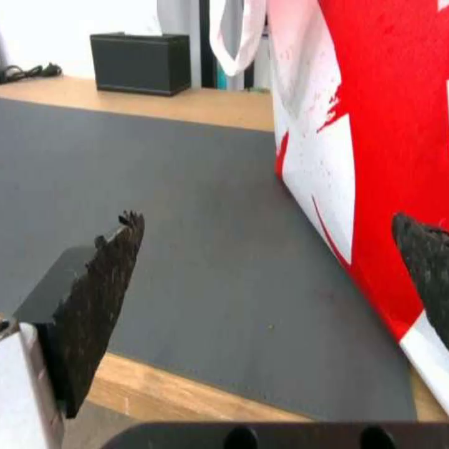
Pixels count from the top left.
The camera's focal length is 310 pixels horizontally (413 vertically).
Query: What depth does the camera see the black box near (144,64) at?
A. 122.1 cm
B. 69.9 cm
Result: B
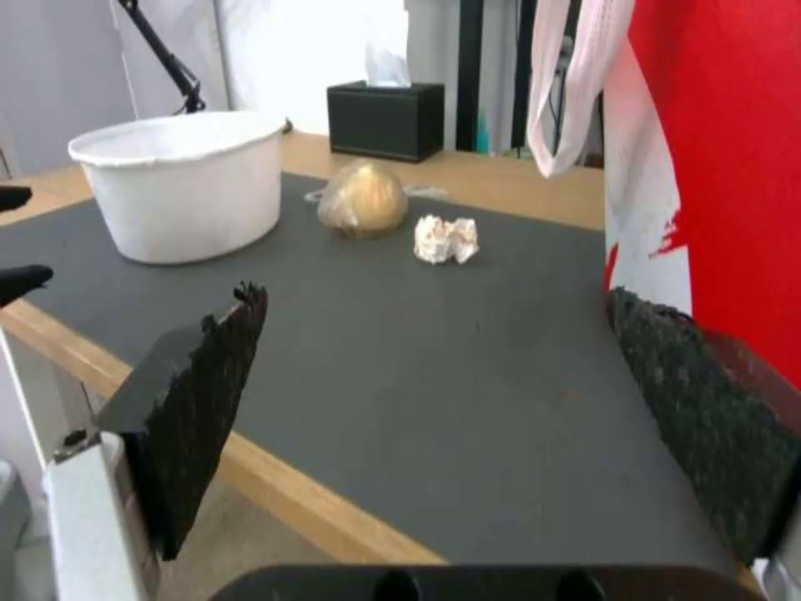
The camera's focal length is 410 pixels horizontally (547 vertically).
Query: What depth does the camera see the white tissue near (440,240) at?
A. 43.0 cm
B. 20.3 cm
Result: A
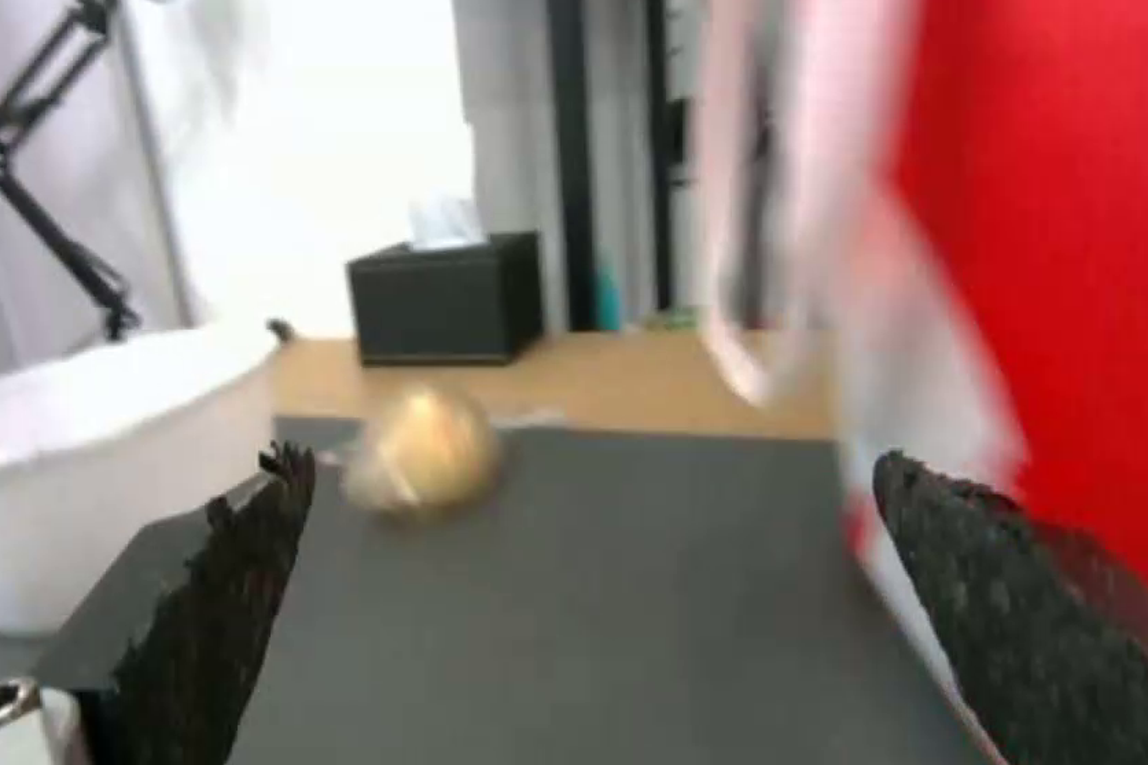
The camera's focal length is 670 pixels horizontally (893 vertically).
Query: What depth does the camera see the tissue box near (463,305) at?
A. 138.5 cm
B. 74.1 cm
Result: B
